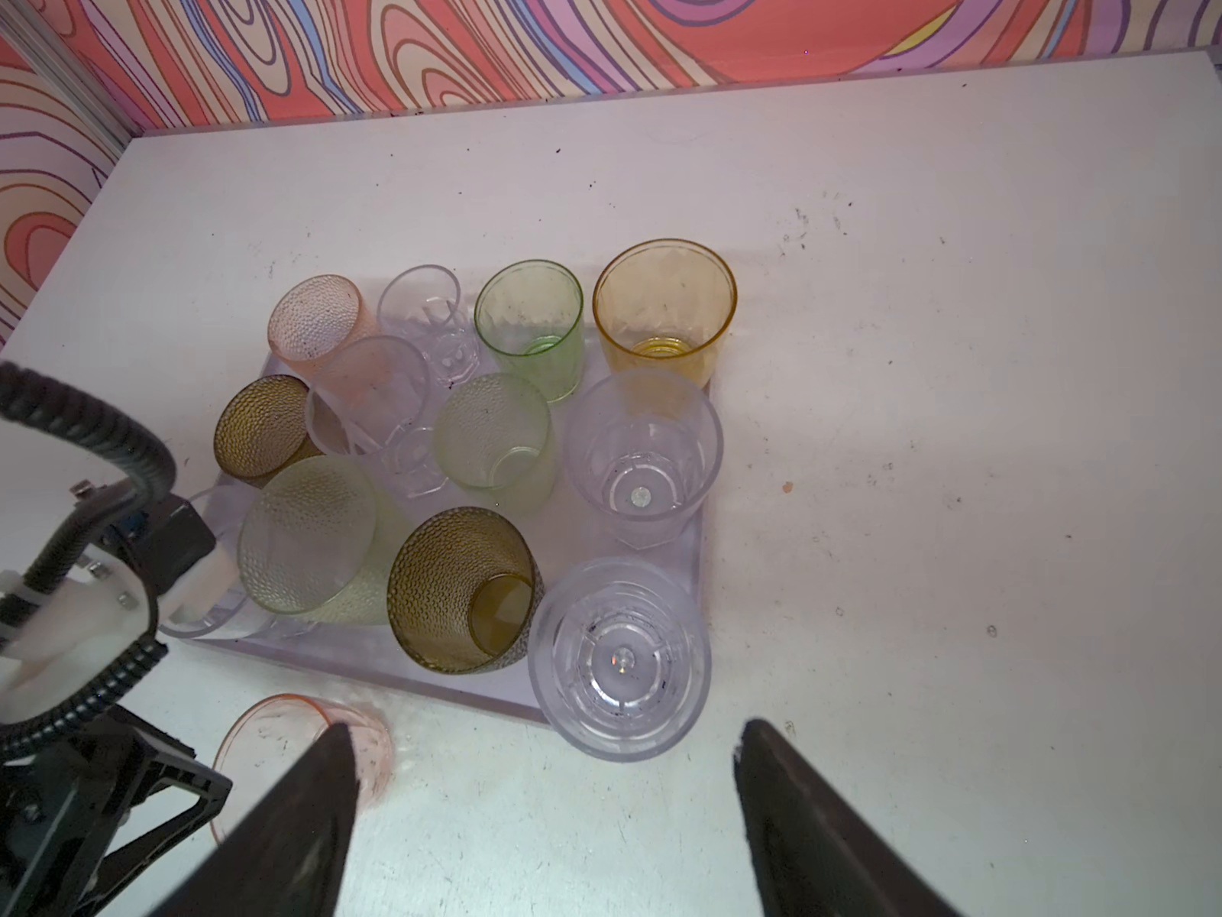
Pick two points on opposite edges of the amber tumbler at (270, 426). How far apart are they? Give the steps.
Actual span ≈ 6.6 cm
Endpoints: (215, 458), (304, 407)
Apparent span = √((304 − 215)² + (458 − 407)²) = 103 px
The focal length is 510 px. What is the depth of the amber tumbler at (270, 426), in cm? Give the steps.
Distance from the camera = focal length × actual span / apparent span = 510 × 6.6 / 103 = 32.7 cm
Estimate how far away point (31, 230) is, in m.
0.631
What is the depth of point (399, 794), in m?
0.315
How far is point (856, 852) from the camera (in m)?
0.063
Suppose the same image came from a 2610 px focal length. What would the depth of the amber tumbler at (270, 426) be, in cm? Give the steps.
Distance from the camera = focal length × actual span / apparent span = 2610 × 6.6 / 103 = 167.2 cm
